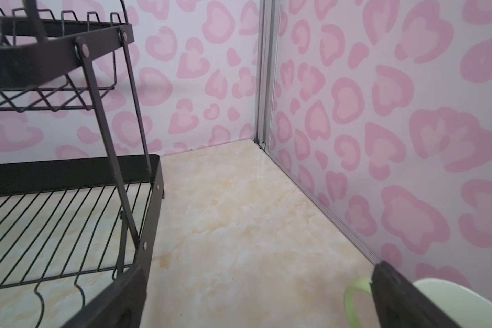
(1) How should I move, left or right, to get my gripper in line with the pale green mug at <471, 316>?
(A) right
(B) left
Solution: A
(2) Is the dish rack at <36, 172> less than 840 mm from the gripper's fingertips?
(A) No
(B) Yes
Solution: B
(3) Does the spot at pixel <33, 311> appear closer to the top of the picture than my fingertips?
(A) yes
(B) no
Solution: B
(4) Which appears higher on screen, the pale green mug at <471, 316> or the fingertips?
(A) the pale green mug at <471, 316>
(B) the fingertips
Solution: B
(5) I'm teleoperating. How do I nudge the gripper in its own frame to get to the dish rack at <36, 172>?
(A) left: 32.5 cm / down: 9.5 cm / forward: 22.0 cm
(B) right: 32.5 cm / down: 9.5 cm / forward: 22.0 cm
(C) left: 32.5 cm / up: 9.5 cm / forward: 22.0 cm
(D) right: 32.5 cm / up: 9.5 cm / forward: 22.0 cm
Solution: A
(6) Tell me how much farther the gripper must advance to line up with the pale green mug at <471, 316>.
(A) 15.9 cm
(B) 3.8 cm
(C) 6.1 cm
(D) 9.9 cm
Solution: B
